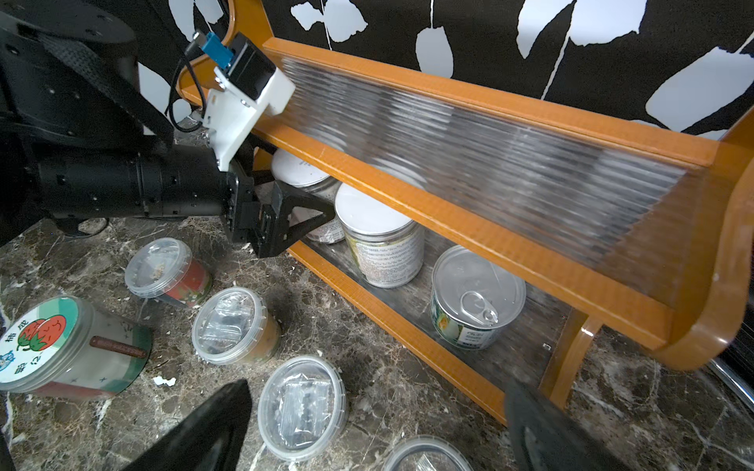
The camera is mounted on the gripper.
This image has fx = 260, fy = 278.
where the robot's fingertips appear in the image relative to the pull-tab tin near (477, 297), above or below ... Below.
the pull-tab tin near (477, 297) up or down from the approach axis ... Down.
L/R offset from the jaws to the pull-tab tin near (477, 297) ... Right by 0.084 m.
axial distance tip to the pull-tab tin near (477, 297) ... 0.114 m.
